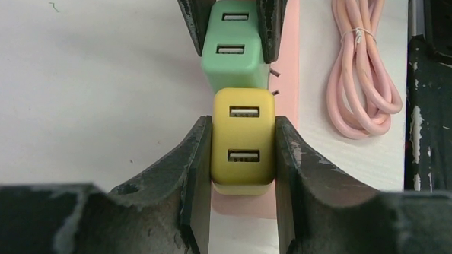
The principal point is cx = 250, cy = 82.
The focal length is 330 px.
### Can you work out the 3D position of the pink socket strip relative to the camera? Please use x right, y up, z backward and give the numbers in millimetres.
(-10, -62, -166)

